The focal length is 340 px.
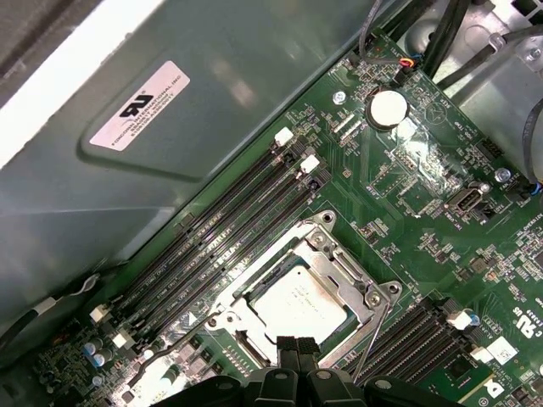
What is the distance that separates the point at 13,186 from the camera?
0.256 ft

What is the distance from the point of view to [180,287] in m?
0.205

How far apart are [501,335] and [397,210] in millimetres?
92

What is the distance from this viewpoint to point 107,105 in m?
0.080

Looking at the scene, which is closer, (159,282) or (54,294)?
(54,294)

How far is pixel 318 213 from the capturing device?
0.640 feet

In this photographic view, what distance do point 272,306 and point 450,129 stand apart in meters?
0.142

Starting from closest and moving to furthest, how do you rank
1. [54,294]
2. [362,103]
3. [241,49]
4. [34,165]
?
[34,165] < [241,49] < [54,294] < [362,103]

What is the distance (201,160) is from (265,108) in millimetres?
44

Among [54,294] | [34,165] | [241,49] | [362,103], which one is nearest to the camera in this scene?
[34,165]

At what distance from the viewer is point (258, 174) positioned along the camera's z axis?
0.197 m

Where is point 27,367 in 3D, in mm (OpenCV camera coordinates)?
(-157, 103, 215)

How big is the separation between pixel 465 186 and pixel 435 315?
7.4 cm

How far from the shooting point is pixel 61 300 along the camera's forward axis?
0.178 metres

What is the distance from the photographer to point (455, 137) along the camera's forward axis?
0.617ft

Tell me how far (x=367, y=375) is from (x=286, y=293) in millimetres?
67

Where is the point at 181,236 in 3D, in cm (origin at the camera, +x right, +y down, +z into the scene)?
(-5.3, 1.7, 20.4)

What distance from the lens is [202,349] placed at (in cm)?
20.4

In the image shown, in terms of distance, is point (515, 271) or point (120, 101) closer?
point (120, 101)

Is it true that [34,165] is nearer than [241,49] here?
Yes

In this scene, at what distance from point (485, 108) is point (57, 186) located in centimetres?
22.3

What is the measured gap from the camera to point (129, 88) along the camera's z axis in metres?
0.081

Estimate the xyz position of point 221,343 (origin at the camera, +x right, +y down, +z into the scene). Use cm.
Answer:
(-2.9, 8.2, 20.4)
